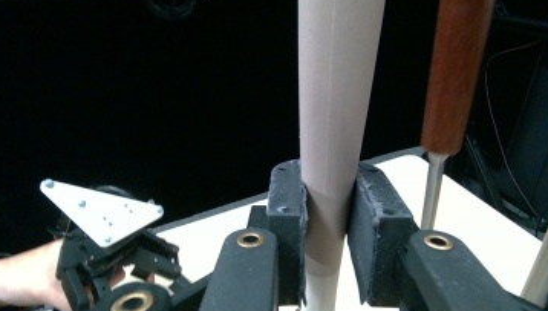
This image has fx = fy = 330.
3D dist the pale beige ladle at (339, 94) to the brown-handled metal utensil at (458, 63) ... 3 inches.
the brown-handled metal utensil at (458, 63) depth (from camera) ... 5 inches.
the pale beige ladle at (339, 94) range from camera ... 3 inches.
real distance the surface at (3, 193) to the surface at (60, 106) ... 12 inches.
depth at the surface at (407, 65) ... 48 inches.
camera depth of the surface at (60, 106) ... 37 inches.
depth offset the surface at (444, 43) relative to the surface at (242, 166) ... -42 inches.
